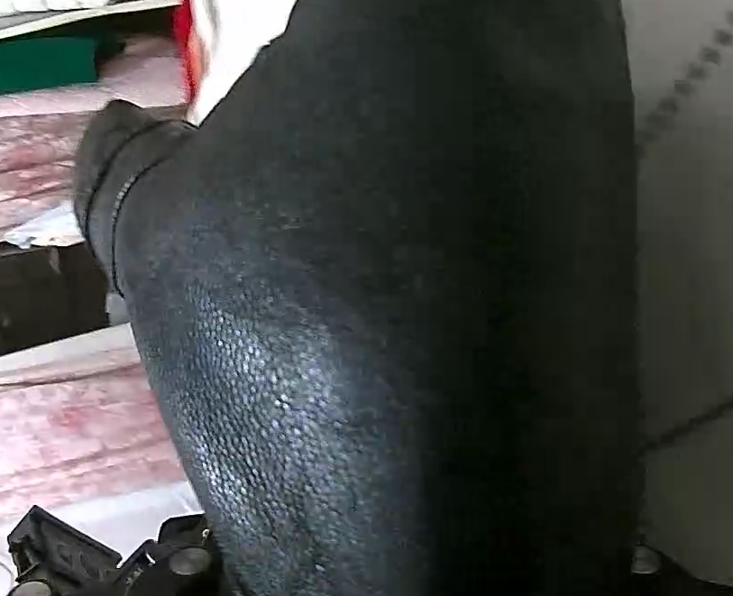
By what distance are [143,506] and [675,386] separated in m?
2.44

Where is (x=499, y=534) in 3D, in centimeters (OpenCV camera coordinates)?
(1.7, 3.1, 6.6)

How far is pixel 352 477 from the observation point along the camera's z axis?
67 millimetres

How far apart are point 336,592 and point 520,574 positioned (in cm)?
2.6

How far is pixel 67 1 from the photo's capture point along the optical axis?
4.189ft

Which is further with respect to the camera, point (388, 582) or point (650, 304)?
point (650, 304)

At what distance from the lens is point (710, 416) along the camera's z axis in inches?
5.92

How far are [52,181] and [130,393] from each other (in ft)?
2.99

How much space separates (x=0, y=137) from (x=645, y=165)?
7.128ft

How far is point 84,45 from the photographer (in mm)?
1397

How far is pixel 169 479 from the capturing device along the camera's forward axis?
7.588ft

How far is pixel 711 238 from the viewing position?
141mm

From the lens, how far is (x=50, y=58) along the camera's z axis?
138.3 centimetres

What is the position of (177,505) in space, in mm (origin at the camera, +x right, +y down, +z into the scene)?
(-833, 885, 2189)

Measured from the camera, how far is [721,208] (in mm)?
136

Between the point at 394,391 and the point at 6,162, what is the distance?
86.16 inches

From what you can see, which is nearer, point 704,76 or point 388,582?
point 388,582

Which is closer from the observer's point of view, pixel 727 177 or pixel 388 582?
pixel 388 582

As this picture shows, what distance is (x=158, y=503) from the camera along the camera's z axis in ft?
7.18

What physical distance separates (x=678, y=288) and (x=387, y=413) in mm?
133

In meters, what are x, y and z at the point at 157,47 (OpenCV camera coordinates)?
(-0.682, -0.797, 1.563)
